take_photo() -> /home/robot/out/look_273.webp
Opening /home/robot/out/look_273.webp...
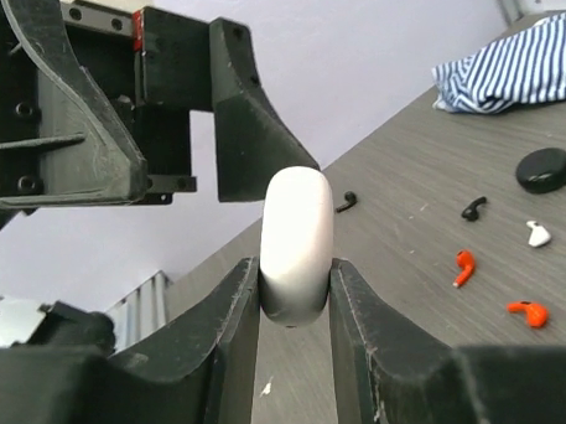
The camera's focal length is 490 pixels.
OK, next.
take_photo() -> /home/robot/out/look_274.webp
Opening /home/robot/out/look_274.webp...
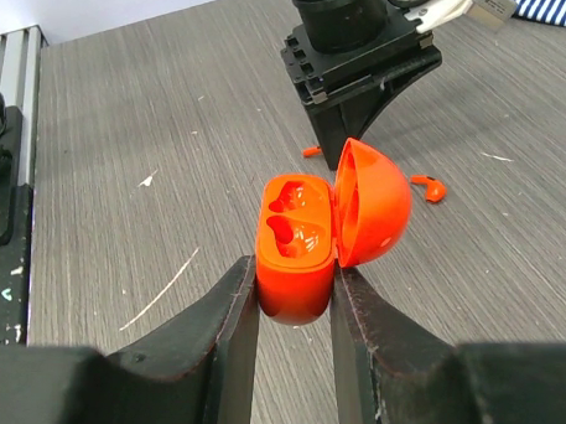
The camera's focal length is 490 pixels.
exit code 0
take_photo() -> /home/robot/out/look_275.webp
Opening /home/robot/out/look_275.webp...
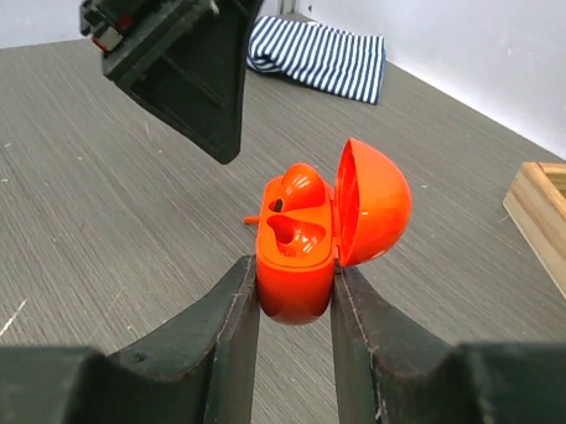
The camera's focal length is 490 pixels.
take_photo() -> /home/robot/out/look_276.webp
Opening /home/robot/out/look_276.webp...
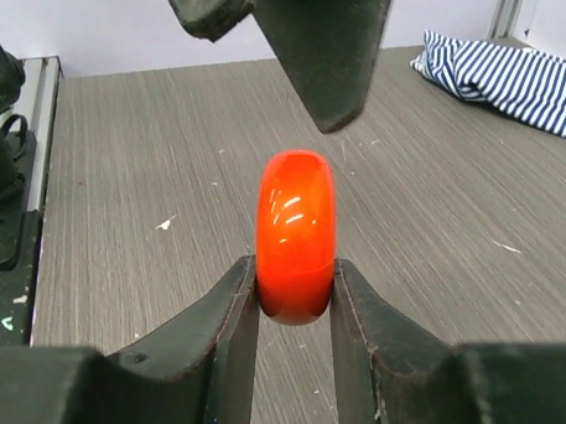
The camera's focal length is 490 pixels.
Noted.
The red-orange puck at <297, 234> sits 12 centimeters from the camera.
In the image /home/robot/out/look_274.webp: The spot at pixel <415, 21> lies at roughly 31 centimeters from the camera.
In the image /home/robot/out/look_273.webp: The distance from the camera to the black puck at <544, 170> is 42 centimeters.
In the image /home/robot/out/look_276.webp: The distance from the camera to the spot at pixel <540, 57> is 67 centimeters.
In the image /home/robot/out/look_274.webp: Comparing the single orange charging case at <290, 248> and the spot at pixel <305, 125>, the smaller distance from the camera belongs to the single orange charging case at <290, 248>.
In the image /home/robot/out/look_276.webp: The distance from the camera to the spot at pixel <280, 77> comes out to 65 centimeters.
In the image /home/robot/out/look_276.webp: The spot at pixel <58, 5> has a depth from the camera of 64 centimeters.
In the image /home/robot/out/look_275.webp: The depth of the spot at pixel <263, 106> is 58 centimeters.
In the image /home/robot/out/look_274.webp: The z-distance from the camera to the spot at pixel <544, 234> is 33 centimeters.
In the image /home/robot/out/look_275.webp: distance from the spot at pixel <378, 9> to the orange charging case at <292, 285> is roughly 75 centimeters
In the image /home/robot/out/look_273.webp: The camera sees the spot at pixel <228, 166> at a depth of 25 centimeters.
